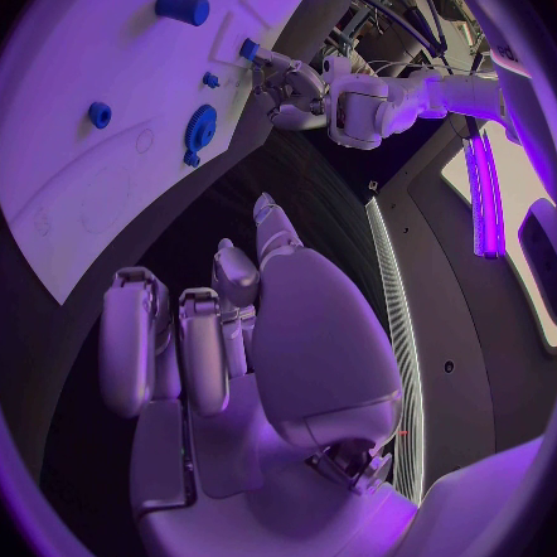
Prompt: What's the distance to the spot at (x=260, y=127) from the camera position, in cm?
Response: Somewhere near 50.8 cm.

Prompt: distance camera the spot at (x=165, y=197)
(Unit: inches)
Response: Close to 9.7 in.

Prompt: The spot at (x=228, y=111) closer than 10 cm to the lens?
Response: No.

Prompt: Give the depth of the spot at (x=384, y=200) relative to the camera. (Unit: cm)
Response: Approximately 223.1 cm.

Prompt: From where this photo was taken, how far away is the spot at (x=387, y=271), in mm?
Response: It's 1758 mm away.

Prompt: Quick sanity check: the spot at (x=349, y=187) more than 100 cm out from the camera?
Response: Yes.

